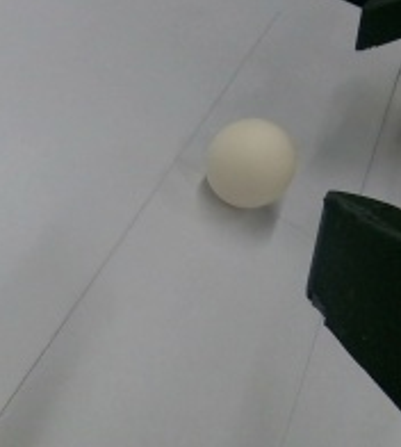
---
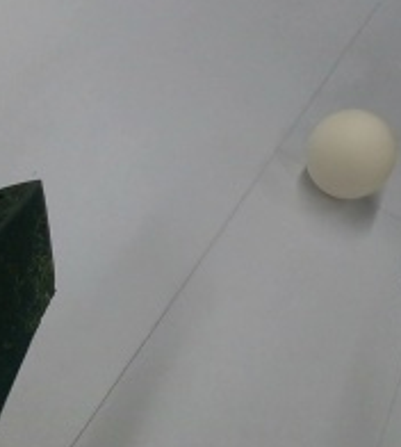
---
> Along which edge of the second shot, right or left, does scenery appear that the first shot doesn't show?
left
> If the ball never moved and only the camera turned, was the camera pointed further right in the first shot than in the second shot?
yes
